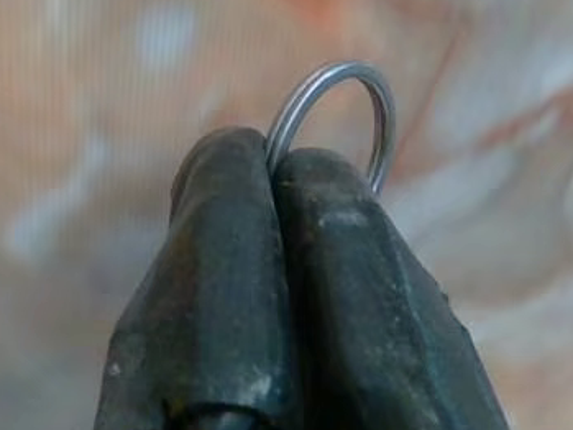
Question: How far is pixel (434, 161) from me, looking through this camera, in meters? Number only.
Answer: 0.169

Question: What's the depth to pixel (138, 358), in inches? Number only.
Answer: 2.4

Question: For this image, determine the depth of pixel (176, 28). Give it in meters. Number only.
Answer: 0.118

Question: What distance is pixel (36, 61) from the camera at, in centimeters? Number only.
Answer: 10.9

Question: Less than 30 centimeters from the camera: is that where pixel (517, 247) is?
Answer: yes

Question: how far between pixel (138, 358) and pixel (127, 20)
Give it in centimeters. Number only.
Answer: 7.2

